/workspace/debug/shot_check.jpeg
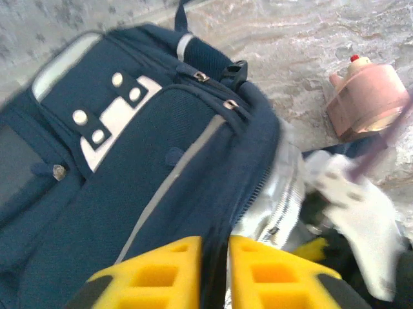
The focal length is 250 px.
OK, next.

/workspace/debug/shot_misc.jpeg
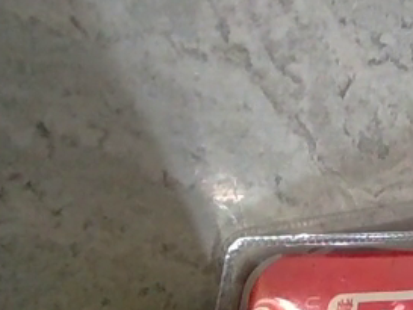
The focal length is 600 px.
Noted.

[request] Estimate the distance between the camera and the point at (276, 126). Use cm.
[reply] 8.6 centimetres
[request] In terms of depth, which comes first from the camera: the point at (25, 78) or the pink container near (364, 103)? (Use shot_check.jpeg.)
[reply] The pink container near (364, 103)
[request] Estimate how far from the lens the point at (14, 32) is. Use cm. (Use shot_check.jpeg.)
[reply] 35.4 centimetres
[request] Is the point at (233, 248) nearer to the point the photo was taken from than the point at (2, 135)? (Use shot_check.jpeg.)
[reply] Yes
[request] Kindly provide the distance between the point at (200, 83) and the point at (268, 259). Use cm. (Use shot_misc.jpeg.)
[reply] 3.2 centimetres
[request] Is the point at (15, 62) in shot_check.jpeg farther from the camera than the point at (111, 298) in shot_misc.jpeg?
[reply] Yes
